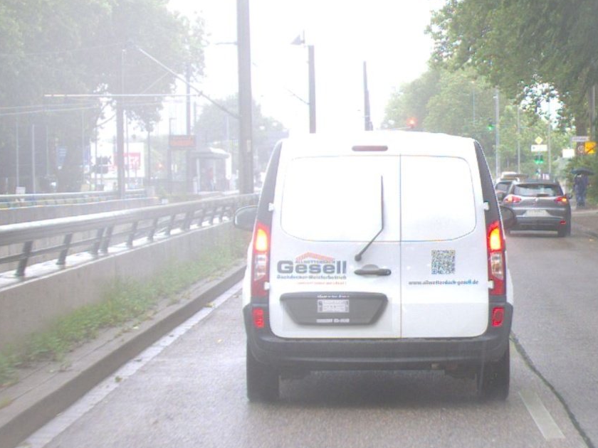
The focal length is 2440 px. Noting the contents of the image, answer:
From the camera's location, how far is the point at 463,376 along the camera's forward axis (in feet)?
49.2

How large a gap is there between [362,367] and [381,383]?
154 millimetres

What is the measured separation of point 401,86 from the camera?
15.1 metres

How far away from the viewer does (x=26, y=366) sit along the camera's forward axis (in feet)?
51.9

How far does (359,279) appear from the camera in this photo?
15.0 m

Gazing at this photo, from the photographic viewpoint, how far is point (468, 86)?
1502cm

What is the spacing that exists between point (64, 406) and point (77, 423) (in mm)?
138

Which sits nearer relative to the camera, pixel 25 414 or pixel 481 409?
pixel 25 414

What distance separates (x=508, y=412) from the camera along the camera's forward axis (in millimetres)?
15211

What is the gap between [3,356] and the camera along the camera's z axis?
16.2 meters

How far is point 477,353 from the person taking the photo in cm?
1492

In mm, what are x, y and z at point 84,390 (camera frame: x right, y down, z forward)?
(-1378, 1063, 15792)

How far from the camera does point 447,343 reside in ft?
49.1

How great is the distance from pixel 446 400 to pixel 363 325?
687 millimetres

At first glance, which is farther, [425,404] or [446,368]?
[425,404]

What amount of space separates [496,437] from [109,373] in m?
4.06

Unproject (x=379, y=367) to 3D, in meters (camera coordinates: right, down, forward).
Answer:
(0.49, 0.87, 14.97)

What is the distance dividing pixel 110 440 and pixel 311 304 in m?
1.48

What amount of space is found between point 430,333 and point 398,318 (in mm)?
230

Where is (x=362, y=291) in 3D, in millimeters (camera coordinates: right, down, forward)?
(393, 417, 15012)
